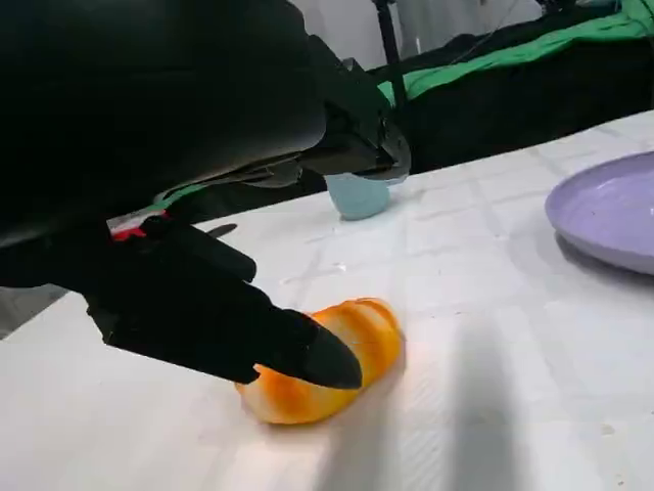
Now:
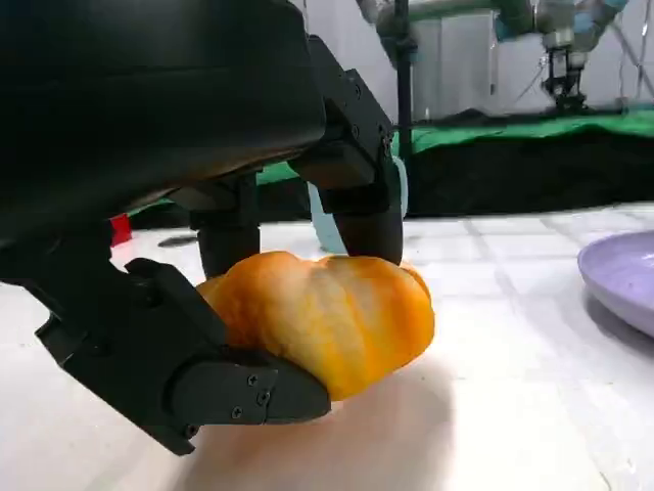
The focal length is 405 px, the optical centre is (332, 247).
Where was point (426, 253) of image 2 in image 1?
[430, 206]
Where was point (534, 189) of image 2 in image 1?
[530, 114]
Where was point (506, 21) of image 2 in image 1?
out of view
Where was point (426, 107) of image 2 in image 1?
[416, 37]
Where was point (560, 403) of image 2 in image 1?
[526, 320]
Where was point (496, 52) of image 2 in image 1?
out of view
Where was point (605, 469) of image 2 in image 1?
[548, 358]
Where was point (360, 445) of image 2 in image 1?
[391, 370]
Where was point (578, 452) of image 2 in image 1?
[533, 351]
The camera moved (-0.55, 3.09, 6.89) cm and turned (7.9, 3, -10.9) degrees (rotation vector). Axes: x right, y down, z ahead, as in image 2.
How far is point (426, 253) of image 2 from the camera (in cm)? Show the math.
Match in image 1: (430, 206)
Lens distortion: small
With the camera's turn undone = (430, 206) rotated by (-7.9, -3, 10.9) degrees = (408, 279)
Shift in y = 279 - 253 = 26 px
Pixels from centre = 279 - 247 = 32 px
Depth = (focal length * move down - pixels from centre * move ahead) / shift = (405 * 3.09 - 32 * 6.89) / 26 = (1251.45 - 220.48) / 26 = 1030.97 / 26 = 39.7 cm
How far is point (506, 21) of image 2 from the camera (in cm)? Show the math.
Match in image 1: out of view, so can't triangulate
Depth by eye: about 107.5 cm
